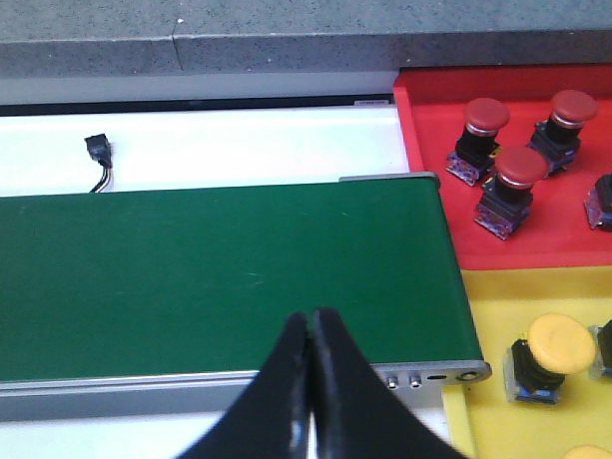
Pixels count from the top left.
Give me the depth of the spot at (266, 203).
374 millimeters.
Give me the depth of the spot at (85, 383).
302 millimeters.
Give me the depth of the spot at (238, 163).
496 millimeters.
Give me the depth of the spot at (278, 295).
329 millimeters.
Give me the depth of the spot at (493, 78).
502 millimeters.
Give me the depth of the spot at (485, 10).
474 millimeters.
